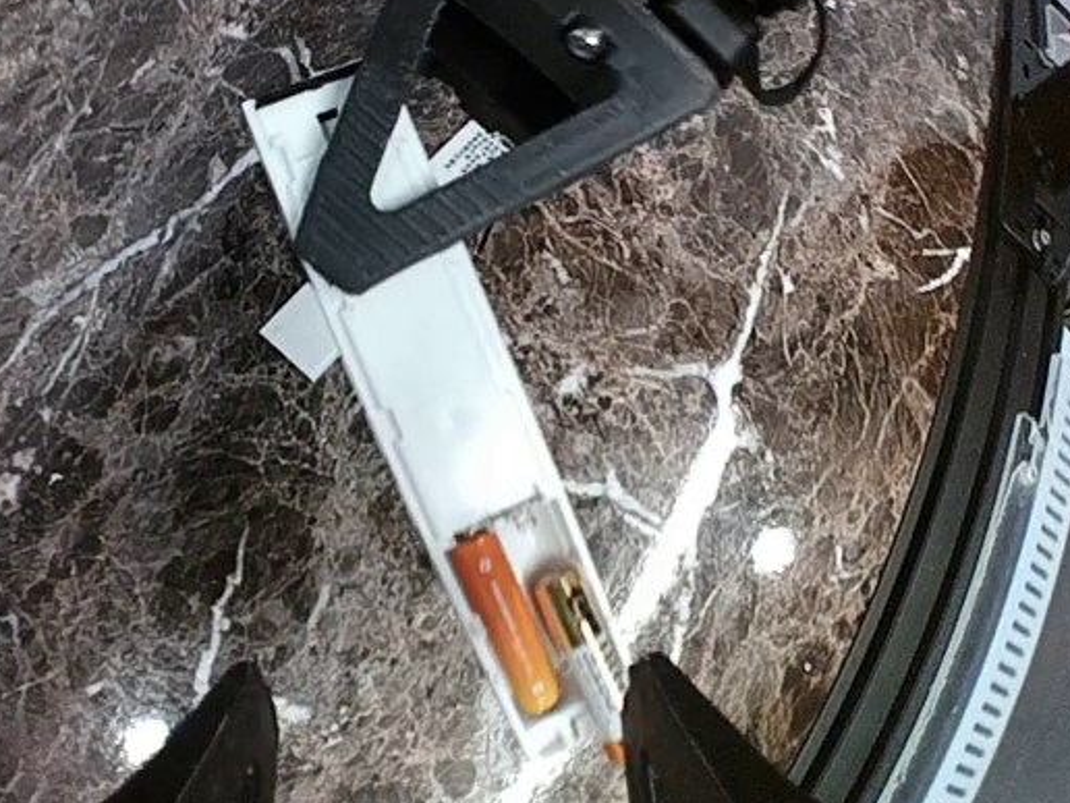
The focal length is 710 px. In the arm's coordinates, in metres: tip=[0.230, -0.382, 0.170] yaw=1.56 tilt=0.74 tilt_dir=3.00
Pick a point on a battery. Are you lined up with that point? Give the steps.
Battery: pixel (496, 594)
Spot straight below the gripper: (398, 604)
Offset right in the image ≈ 0.013 m
Offset up in the image ≈ 0.012 m
Image right, in the arm's axes = (cos(yaw), sin(yaw)) = (cos(1.56), sin(1.56)) = (0.011, 1.000)
Image up, in the arm's axes = (-sin(yaw), cos(yaw)) = (-1.000, 0.011)
Move = offset right × image right + offset up × image up = 0.013 × (0.011, 1.000) + 0.012 × (-1.000, 0.011) = (-0.012, 0.013) m
Target = tip + move = (0.230, -0.382) + (-0.012, 0.013) = (0.218, -0.369) m
Distance to move = √((-0.012)² + 0.013²) = 0.018 m
Lined up (within 0.02 m)? 0.018 < 0.02, so yes
